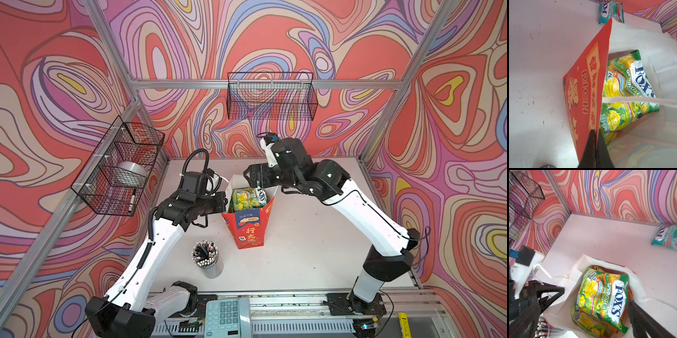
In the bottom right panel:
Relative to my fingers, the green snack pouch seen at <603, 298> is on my right.
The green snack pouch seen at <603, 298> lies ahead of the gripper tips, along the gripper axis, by 11 cm.
